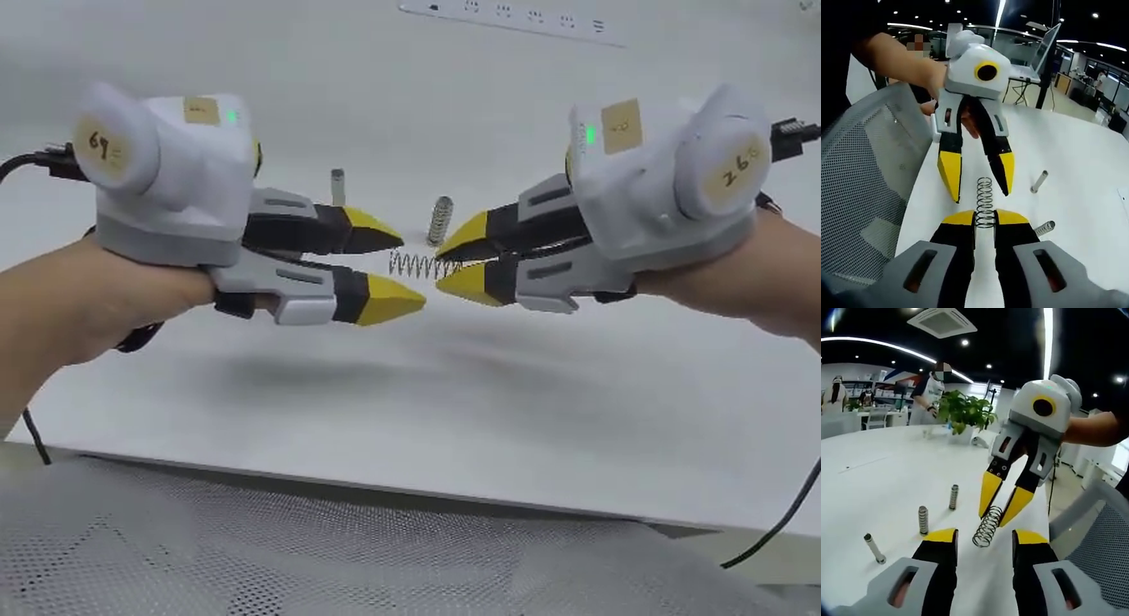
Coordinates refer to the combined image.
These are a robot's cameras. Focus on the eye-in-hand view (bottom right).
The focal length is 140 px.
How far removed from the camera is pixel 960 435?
2.657 ft

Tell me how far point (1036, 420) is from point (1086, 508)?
225 mm

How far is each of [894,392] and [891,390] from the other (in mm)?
1227

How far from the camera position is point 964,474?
17.78 inches

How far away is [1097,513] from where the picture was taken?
0.566 ft

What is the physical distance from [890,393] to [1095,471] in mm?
7012

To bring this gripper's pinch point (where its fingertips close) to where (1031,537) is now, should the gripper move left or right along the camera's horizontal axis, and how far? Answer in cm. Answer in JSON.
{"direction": "right", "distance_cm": 2.5}

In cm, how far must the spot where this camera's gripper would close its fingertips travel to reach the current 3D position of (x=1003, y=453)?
8.8

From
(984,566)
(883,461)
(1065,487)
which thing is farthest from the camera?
(1065,487)

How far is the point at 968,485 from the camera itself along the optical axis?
0.39 meters

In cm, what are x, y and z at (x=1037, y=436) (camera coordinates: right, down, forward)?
(8.3, -3.5, 16.4)

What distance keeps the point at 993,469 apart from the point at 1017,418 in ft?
0.25

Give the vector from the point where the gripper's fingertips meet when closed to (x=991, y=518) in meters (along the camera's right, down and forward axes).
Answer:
(0.002, -0.007, 0.017)

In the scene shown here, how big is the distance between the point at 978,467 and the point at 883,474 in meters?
0.35

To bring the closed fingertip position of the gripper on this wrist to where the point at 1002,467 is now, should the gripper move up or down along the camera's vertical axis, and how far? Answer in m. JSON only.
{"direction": "up", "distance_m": 0.057}

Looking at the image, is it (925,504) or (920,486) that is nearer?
(925,504)

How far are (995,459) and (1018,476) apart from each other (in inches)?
16.50

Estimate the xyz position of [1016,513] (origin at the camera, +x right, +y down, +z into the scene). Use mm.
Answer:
(41, 52, 126)

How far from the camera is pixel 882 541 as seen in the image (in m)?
0.15

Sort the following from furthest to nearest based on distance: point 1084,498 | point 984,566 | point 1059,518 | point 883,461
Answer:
1. point 883,461
2. point 1059,518
3. point 1084,498
4. point 984,566

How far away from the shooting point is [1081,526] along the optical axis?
19.2 cm

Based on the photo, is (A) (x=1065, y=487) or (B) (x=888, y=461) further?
(A) (x=1065, y=487)

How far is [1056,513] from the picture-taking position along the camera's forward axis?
1.61 meters

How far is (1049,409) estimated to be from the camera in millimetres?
124

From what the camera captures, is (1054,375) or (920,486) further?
(920,486)

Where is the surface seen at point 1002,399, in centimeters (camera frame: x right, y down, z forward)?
(103.8, -253.8, 493.5)

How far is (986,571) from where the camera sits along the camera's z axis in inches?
5.87
